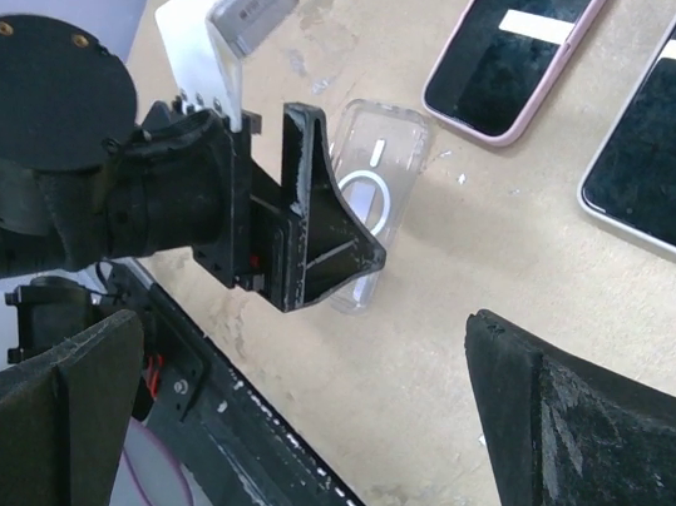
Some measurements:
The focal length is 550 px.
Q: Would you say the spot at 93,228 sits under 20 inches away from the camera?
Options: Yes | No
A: Yes
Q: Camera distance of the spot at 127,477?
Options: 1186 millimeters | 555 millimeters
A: 555 millimeters
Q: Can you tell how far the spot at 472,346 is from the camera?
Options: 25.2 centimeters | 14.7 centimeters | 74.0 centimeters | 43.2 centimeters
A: 14.7 centimeters
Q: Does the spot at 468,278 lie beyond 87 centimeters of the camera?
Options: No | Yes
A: No
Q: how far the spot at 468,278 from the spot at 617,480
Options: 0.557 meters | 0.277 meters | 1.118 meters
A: 0.277 meters
